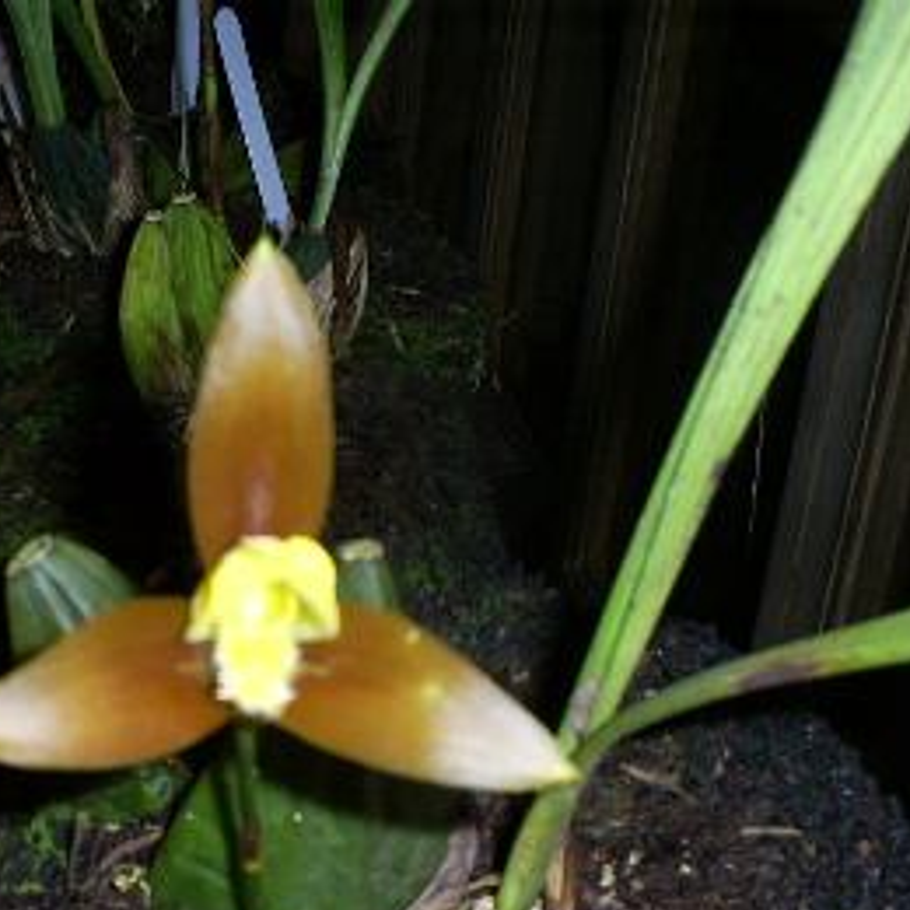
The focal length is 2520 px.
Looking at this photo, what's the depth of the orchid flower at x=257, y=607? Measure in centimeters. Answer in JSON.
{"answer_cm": 35.9}
